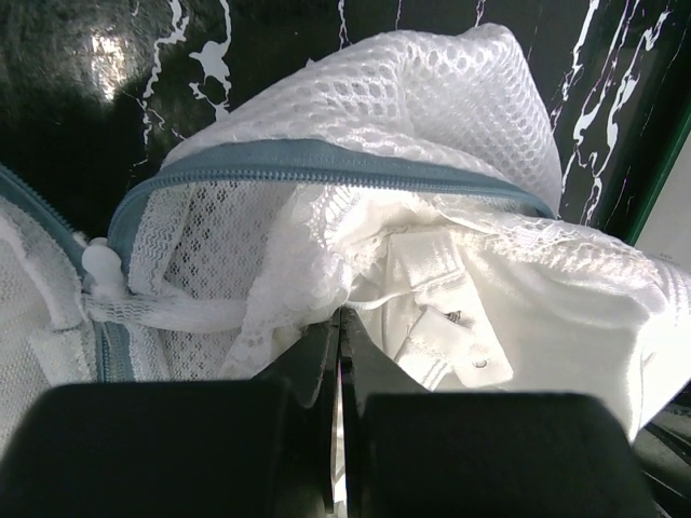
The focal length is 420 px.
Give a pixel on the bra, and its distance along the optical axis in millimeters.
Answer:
(518, 312), 128 millimeters

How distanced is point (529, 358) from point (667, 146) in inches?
11.34

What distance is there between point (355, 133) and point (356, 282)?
0.053 meters

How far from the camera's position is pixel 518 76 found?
0.350 feet

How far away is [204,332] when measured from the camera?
11.5 centimetres

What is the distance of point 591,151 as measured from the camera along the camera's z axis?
0.864 feet

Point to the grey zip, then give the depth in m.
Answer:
(324, 161), 0.076 m

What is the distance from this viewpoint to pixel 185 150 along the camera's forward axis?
8.2 centimetres

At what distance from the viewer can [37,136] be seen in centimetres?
9.3

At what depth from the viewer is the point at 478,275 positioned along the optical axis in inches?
4.95

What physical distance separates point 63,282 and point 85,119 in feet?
0.126

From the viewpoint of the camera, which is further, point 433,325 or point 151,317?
point 433,325

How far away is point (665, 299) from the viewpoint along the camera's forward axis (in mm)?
111

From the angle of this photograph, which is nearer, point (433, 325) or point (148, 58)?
point (148, 58)

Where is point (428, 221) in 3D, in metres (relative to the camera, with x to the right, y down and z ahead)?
(0.023, -0.012, 0.120)

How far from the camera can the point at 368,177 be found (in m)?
0.080

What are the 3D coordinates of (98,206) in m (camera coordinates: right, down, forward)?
(-0.063, -0.014, 0.107)

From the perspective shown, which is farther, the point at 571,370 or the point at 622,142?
the point at 622,142

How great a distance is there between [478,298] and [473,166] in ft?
0.141
